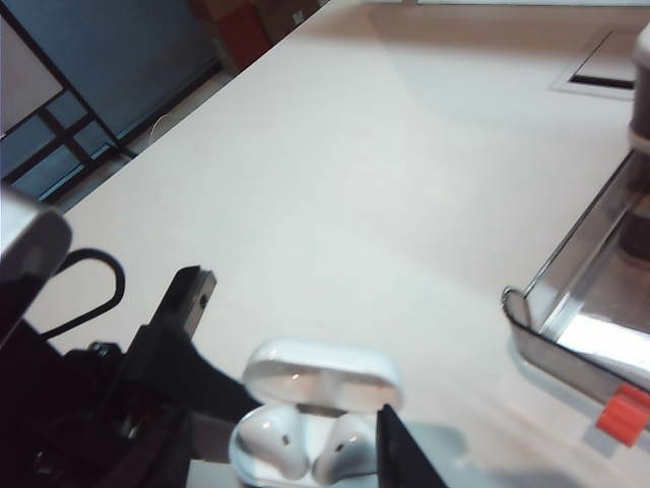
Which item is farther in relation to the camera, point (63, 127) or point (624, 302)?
point (63, 127)

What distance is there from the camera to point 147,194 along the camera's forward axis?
0.629 metres

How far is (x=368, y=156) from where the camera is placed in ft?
1.661

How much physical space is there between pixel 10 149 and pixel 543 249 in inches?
104.58

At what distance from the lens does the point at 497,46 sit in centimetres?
55.4

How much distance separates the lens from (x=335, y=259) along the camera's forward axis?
421 millimetres

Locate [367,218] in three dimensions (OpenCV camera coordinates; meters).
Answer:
(0.035, -0.023, 0.442)

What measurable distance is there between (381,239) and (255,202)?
17.6cm

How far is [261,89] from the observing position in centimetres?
71.6

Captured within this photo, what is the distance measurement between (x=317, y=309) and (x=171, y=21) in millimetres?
2849

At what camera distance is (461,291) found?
1.152 feet

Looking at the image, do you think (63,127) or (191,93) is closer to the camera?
(63,127)

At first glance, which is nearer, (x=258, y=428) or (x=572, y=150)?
(x=258, y=428)

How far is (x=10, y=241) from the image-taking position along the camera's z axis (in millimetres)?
105

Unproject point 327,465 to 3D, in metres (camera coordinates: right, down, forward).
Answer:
(-0.001, 0.053, 0.110)

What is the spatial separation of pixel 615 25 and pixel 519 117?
168mm

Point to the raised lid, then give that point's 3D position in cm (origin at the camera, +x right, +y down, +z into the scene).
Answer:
(321, 370), at (-0.2, 3.3, 12.1)

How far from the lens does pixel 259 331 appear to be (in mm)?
397
